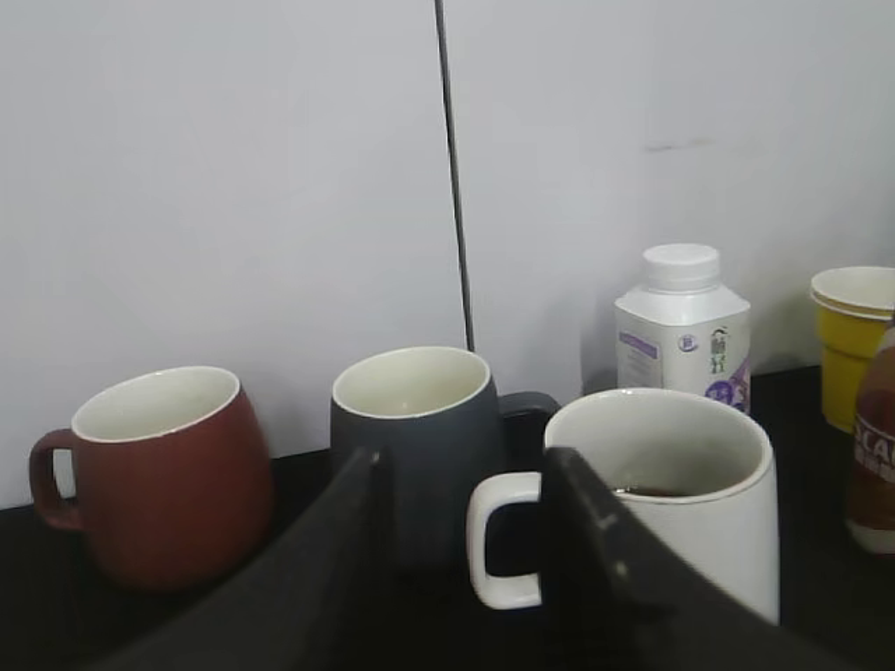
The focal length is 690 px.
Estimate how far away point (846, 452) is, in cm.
38.8
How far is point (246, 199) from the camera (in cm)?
39.5
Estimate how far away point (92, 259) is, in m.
0.39
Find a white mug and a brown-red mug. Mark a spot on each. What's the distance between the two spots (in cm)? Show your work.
White mug: at (685, 448), depth ≈ 26.4 cm
Brown-red mug: at (169, 450), depth ≈ 31.2 cm
Offset across the image ≈ 21.7 cm
Depth offset = 31.2 - 26.4 = 4.8 cm
Distance = √(offset across the image² + depth offset²) = √(21.7² + 4.8²) = 22.2 cm
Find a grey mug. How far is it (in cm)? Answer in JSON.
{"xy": [457, 429], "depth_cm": 30.6}
